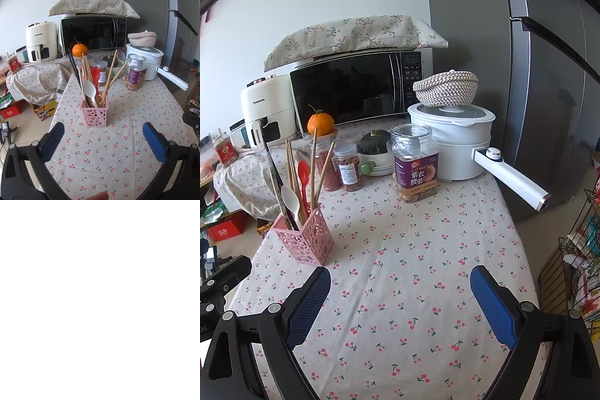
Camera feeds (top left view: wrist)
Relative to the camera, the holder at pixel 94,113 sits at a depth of 0.263 meters.
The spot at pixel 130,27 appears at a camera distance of 0.655 meters.
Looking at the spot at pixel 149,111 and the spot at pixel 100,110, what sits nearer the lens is the spot at pixel 100,110.
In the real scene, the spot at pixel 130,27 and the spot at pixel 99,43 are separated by 0.420 meters, point to point.
